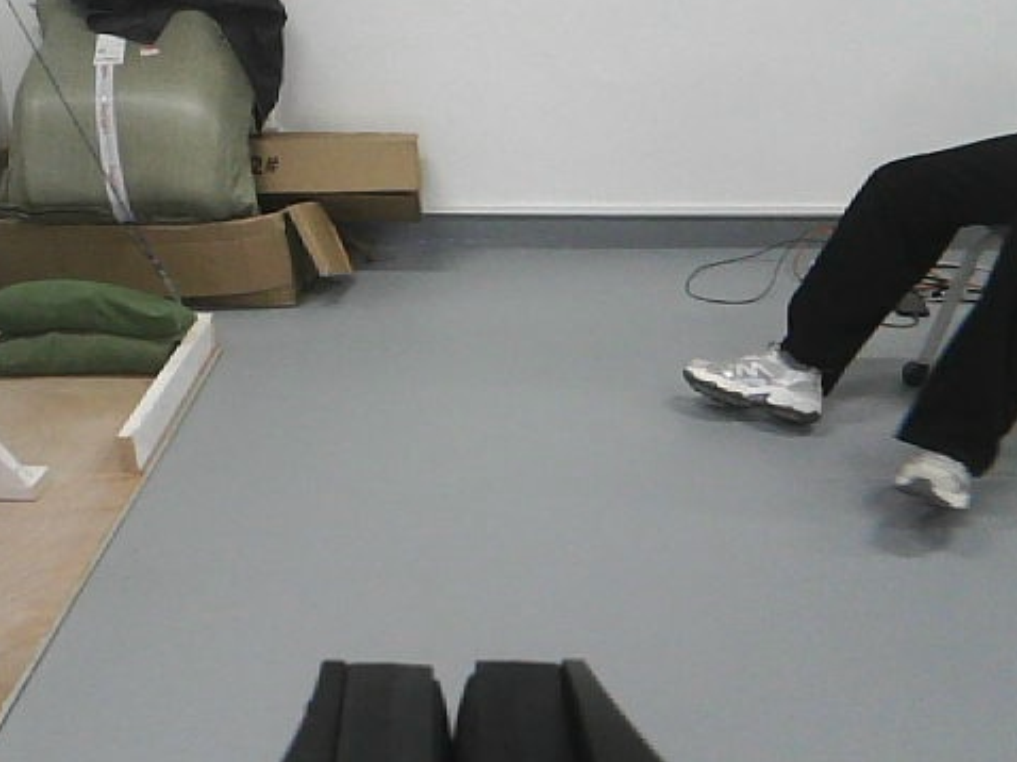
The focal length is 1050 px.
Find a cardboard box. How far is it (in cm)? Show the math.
Pixel: (360, 175)
Endpoints: (336, 133), (336, 220)
Size in pixels = 220 - 133 = 87 px
Physical size: about 24.0 cm
Distance from the camera = focal length * physical size / size in pixels = 1050 * 24.0 / 87 = 289.7 cm
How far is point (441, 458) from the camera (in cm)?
211.7
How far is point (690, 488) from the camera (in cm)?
200.8
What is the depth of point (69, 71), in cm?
270.0
